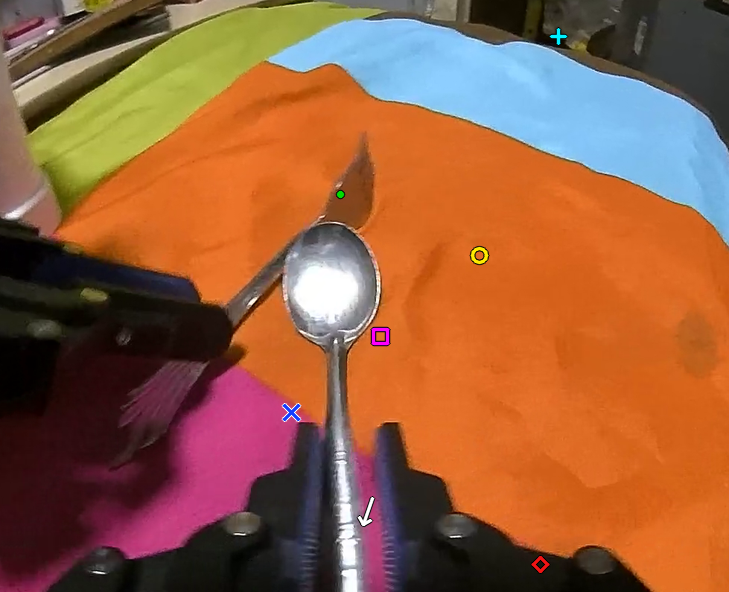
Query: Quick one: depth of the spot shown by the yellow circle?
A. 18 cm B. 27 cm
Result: A
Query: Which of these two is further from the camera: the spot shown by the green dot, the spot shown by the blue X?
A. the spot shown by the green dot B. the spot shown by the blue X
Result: A
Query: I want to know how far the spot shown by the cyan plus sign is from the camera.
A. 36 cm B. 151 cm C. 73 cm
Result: B
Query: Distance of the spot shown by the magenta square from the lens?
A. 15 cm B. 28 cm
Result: A
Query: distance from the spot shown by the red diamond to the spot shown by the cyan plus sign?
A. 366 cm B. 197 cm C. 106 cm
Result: B
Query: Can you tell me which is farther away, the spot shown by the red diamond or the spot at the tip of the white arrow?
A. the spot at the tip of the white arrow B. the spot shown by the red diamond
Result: A
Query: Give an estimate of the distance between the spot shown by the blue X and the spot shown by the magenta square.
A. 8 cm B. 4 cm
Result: B
